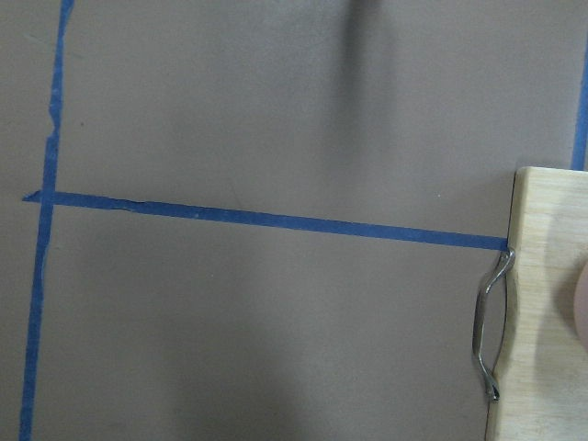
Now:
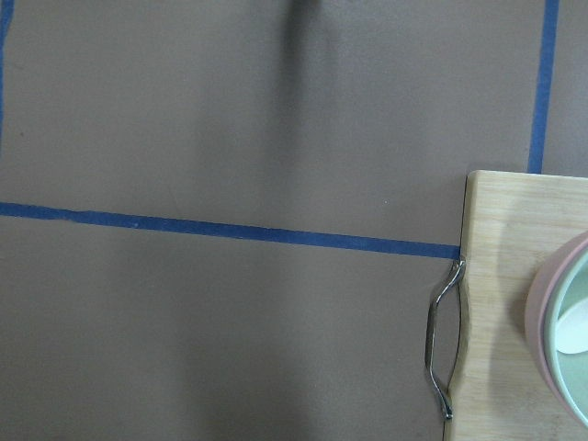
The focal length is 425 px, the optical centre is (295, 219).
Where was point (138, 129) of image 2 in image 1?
[200, 121]
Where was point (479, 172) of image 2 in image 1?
[529, 168]
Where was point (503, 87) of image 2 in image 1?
[550, 89]
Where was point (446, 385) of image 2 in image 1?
[491, 369]
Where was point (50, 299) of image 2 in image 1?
[111, 287]
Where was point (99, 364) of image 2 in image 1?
[159, 351]
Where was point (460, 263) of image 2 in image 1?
[510, 254]
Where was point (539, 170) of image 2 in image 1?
[582, 167]
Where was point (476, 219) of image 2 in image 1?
[527, 212]
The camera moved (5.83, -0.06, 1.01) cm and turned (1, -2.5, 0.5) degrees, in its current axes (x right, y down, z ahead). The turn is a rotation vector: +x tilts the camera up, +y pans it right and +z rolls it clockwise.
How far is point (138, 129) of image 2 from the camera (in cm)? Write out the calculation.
Same point in image 1: (200, 121)
Lens distortion: small
Without the rotation = (200, 121) rotated by (-1, 2.5, -0.5) degrees = (219, 130)
Parallax in x = 219 − 138 = 81 px
Pixels from centre = 219 − 295 = -76 px
Depth = (focal length × move right − pixels from centre × move ahead) ÷ parallax = (425 × 5.83 − (-76) × 1.01) ÷ 81 = (2477.75 − (-76.76)) ÷ 81 = 2554.51 ÷ 81 = 31.5 cm
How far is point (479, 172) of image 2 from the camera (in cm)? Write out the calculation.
Same point in image 1: (529, 168)
Lens distortion: small
Without the rotation = (529, 168) rotated by (-1, 2.5, -0.5) degrees = (553, 172)
Parallax in x = 553 − 479 = 74 px
Pixels from centre = 553 − 295 = 258 px
Depth = (focal length × move right − pixels from centre × move ahead) ÷ parallax = (425 × 5.83 − 258 × 1.01) ÷ 74 = (2477.75 − 260.58) ÷ 74 = 2217.17 ÷ 74 = 30.0 cm
